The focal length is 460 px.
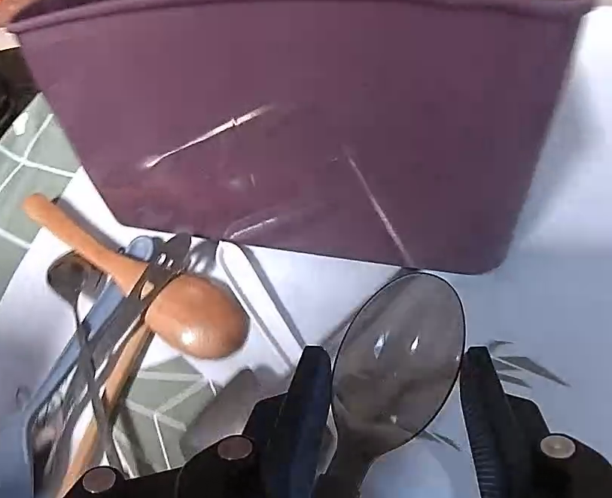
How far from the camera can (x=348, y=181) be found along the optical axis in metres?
0.139

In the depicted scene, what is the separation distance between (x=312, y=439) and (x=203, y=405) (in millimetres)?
81

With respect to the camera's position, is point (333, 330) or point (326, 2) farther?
point (333, 330)

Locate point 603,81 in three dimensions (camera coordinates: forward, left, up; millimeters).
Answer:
(209, -163, 96)

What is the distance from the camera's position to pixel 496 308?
158 mm

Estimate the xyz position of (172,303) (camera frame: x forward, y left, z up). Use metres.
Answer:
(0.173, 0.052, -0.021)

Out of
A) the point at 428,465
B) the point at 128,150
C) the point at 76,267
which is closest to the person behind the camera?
the point at 428,465

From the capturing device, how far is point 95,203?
0.224 metres

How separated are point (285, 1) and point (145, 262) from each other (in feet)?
0.419

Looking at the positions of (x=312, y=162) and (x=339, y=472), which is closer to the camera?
(x=339, y=472)

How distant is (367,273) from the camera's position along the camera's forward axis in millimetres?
175

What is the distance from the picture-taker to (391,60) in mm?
102

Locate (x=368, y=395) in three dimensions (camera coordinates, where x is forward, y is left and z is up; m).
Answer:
(0.128, -0.017, -0.042)

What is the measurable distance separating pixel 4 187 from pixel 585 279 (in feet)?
1.012

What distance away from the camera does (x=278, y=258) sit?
18.5 centimetres

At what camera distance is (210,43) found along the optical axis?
112mm

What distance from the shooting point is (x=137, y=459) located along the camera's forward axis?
0.150m

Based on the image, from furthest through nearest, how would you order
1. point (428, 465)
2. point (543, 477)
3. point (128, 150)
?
1. point (128, 150)
2. point (428, 465)
3. point (543, 477)

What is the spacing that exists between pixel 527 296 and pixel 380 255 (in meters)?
0.058

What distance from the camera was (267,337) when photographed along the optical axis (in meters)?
0.169

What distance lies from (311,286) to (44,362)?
0.412ft

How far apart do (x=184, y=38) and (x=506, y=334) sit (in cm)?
14.2
